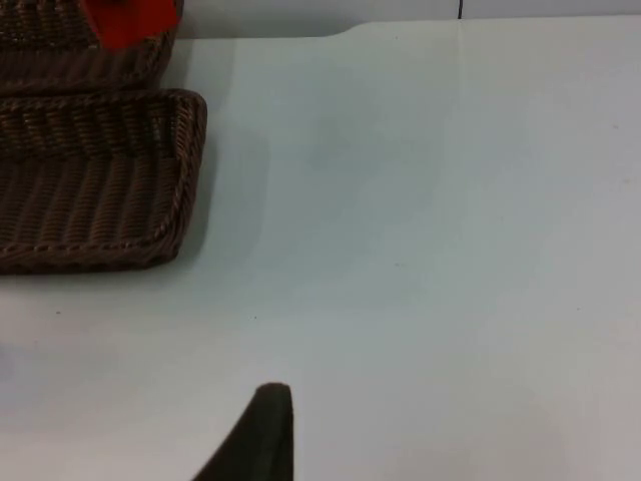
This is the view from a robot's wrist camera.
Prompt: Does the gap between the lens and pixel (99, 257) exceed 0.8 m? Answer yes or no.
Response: no

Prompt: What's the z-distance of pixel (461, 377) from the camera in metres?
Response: 0.43

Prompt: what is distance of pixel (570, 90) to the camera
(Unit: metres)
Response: 0.62

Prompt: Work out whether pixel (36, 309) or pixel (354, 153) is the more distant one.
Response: pixel (354, 153)

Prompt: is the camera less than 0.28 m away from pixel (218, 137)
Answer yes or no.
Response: no

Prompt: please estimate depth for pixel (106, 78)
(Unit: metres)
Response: 0.57

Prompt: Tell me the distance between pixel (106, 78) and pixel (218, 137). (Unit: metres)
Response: 0.11

